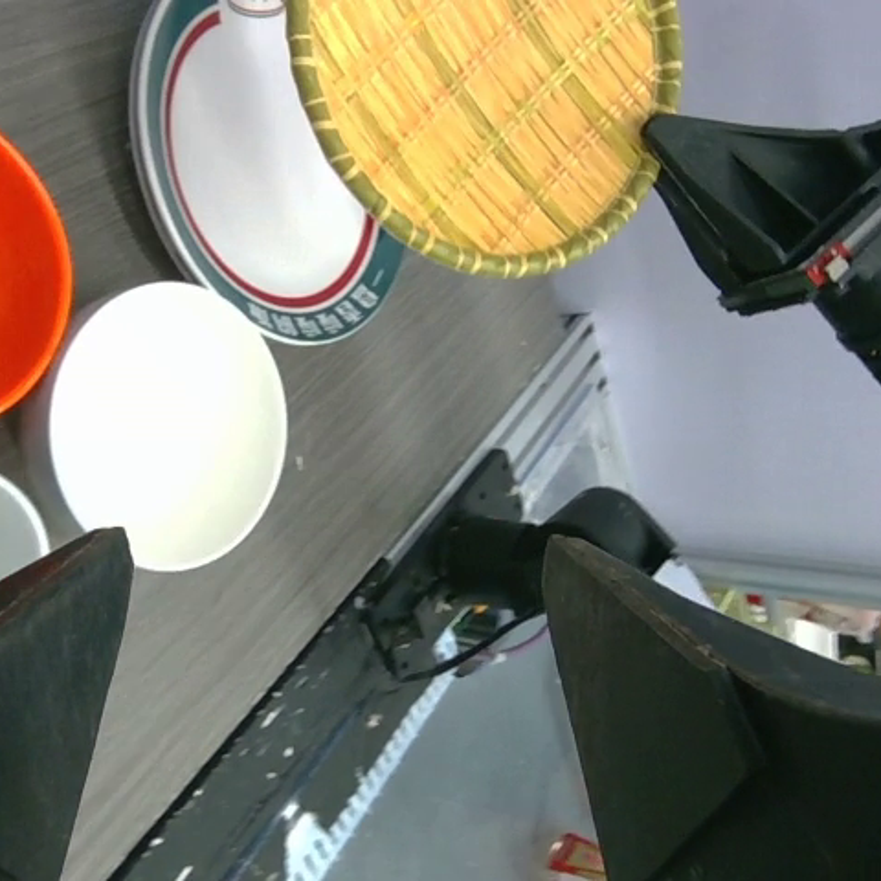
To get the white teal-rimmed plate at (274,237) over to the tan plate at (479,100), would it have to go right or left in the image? Right.
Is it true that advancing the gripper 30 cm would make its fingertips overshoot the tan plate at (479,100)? Yep.
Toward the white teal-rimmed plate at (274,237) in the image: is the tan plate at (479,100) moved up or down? Down.
